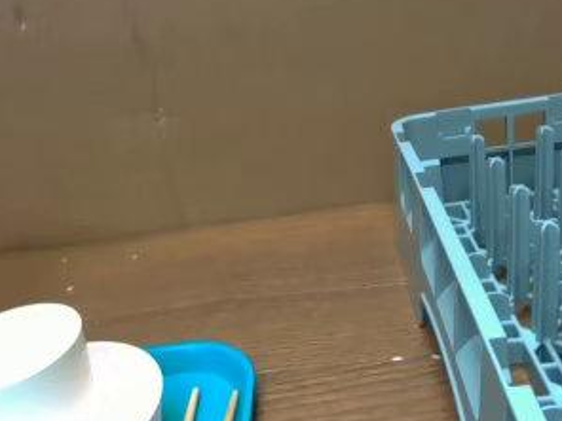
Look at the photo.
> Is point column 166, row 279 further away from the camera than point column 441, row 277?
yes
> Is point column 243, row 402 further away from the camera than point column 150, row 35?
no
> Is point column 16, row 10 further away from the camera than point column 462, row 321?
yes
> Depth reading at point column 397, row 357 in meters? Leave out the unit.
0.399
> How far apart are point column 150, row 35 and point column 166, row 279 in real space, point to point in meters? Leave out the unit.
0.223
> How far apart are point column 16, row 10 and point column 462, row 321 in real space, point to point in meters? Leave out the unit.
0.485
